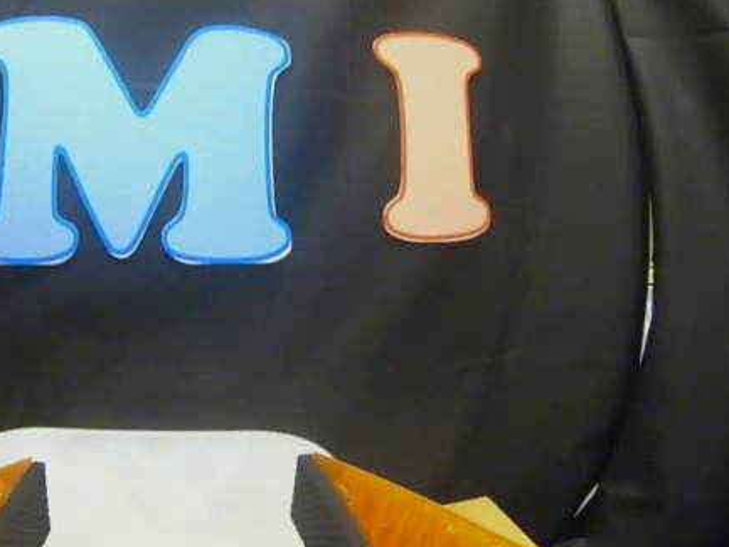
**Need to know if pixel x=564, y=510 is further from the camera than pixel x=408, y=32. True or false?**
true

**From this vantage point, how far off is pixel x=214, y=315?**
I'd estimate 56.6 cm.

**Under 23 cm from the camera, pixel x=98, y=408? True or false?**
false

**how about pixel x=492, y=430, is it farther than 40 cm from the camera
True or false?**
true

